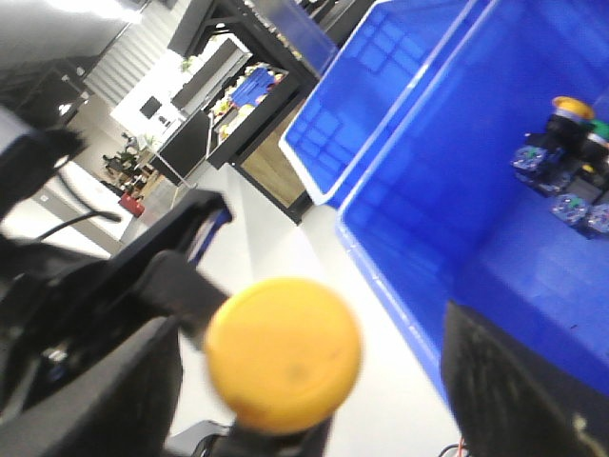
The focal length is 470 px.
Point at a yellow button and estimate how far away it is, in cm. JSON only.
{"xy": [282, 347], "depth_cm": 11.0}
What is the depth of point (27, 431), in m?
0.069
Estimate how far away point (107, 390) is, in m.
0.081
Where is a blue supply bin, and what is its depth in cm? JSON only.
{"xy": [394, 52], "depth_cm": 91.4}
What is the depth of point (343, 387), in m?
0.106
